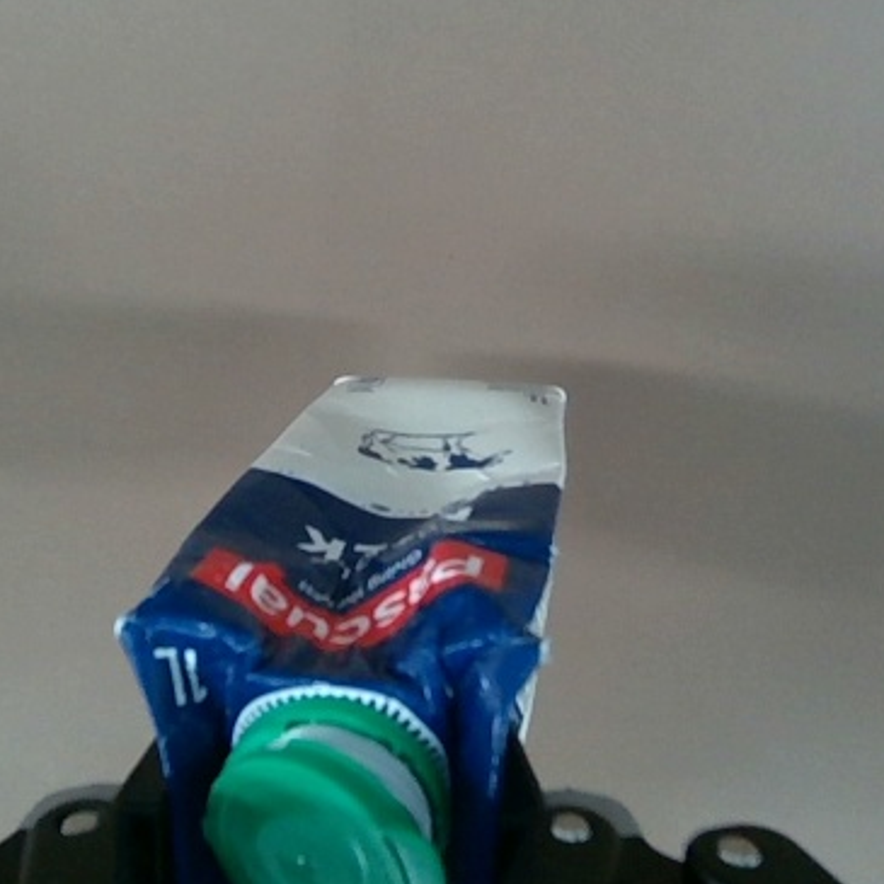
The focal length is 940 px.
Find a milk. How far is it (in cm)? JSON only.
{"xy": [371, 577], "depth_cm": 15.1}
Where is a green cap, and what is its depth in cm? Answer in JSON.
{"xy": [335, 851], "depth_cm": 12.1}
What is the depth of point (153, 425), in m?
0.461
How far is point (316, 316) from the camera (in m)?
0.435
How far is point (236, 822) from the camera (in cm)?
12.5
